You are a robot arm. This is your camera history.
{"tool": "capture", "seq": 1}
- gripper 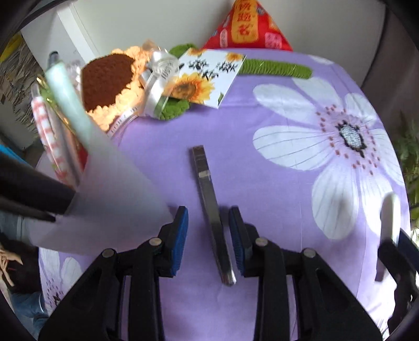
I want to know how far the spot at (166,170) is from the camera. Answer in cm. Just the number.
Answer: 15.2
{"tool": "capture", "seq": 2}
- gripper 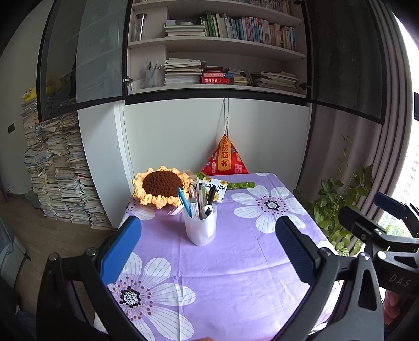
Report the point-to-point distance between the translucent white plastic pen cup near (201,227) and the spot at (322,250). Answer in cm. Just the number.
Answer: 28.8
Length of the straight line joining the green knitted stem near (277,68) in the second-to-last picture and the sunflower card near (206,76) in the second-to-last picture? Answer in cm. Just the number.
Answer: 10.5
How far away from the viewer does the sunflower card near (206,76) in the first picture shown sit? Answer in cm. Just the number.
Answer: 16.6
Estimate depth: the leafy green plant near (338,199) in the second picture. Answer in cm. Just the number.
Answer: 54.7
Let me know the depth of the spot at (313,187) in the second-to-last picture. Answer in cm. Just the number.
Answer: 12.5
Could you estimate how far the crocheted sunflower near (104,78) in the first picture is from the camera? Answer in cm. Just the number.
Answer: 15.1
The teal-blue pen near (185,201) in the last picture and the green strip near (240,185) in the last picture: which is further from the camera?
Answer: green strip
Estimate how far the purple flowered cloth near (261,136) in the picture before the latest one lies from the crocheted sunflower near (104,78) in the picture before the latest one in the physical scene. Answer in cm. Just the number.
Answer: 21.1
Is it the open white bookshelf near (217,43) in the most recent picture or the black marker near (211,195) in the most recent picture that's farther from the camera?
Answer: open white bookshelf
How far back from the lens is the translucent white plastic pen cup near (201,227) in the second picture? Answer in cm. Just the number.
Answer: 32.9
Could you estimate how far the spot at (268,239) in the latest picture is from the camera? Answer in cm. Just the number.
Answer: 37.3
